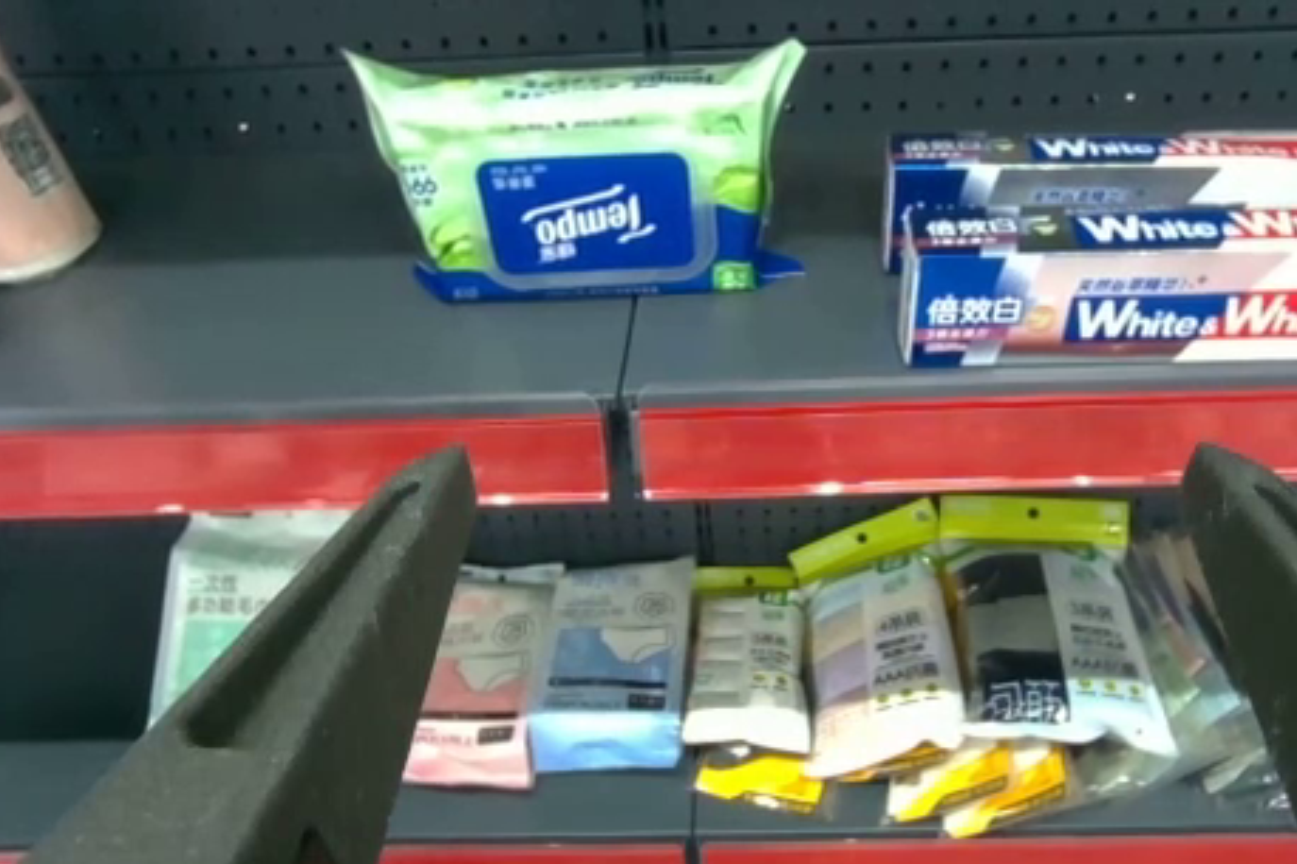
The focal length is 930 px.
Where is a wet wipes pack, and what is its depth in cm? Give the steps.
Pixel: (587, 174)
Opposite edges: (398, 177), (769, 166)
Size in the image = √((769 − 398)² + (177 − 166)²) = 371 px
Real size ≈ 16.4 cm
Distance from the camera = focal length × real size ÷ size in the image = 930 × 16.4 ÷ 371 = 41.1 cm
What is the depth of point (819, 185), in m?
0.544
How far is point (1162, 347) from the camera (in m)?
0.388
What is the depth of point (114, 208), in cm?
55.4
